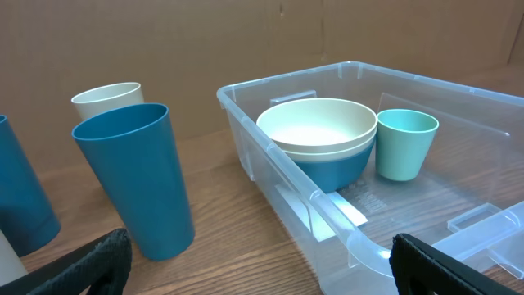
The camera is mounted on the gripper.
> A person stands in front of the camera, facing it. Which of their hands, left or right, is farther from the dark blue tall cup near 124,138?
left
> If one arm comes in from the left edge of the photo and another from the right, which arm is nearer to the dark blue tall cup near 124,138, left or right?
left
